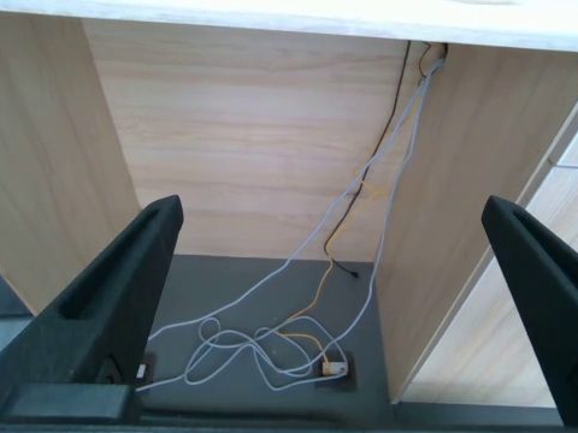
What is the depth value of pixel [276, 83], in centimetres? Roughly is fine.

~93 cm.

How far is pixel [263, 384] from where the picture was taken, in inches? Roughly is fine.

~43 in.

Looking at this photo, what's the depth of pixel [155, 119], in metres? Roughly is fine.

~1.02 m.

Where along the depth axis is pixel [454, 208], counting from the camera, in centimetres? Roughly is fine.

~73 cm.

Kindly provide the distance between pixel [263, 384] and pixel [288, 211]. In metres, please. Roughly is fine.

~0.49 m.

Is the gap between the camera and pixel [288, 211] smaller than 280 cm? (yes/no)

Yes.

